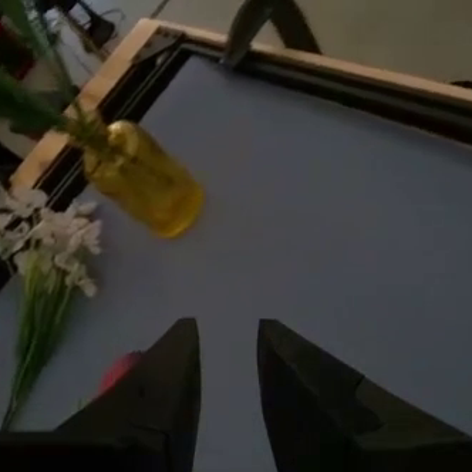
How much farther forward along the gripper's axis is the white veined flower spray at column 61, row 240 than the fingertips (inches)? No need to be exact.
13 inches.
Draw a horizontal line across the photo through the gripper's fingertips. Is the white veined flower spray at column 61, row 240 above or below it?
Above.
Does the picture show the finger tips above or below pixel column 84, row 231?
Below.
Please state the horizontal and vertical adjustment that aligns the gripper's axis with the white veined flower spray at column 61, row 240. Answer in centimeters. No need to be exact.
13 centimeters to the left, 9 centimeters down.
